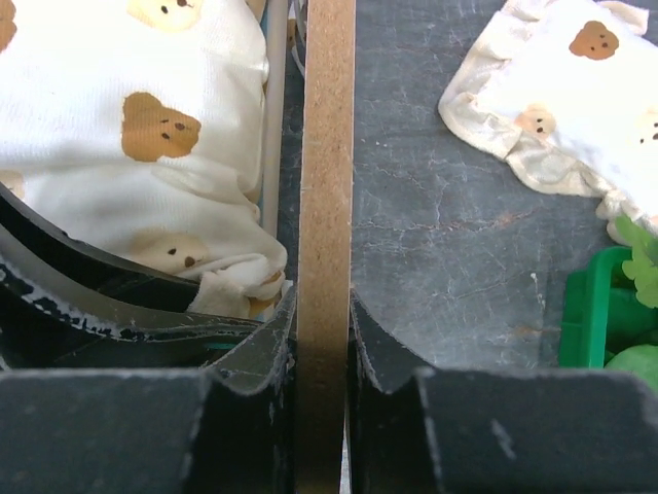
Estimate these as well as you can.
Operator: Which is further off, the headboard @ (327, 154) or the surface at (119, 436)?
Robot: headboard @ (327, 154)
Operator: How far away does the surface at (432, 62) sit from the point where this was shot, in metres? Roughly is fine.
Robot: 0.38
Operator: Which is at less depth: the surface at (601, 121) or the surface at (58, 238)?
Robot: surface at (58, 238)
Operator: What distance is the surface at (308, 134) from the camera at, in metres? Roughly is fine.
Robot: 0.10
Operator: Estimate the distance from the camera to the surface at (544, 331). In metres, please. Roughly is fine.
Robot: 0.35
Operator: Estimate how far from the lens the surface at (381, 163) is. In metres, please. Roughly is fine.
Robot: 0.37
